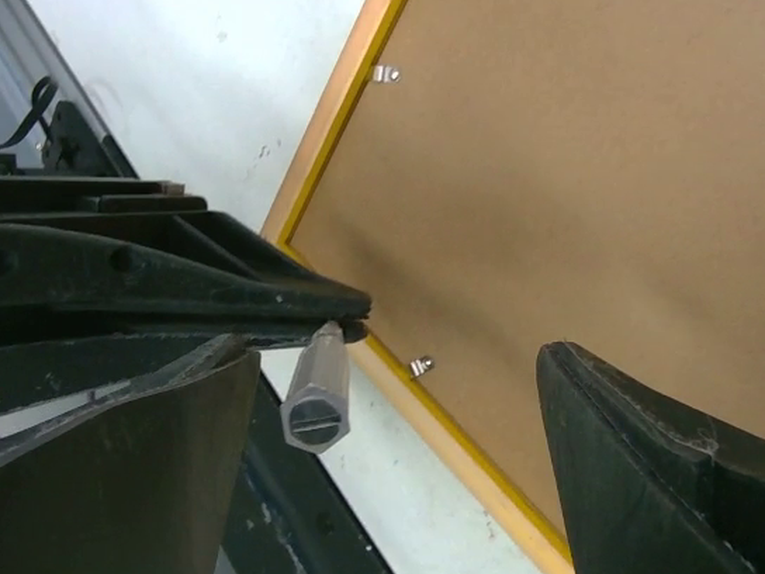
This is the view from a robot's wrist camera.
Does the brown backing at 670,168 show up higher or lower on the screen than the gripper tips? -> In the 2D image, the brown backing at 670,168 appears higher than the gripper tips.
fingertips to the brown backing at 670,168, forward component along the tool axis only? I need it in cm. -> 9.6 cm more.
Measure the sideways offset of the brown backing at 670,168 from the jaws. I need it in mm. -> Best guess: 103 mm to the right.
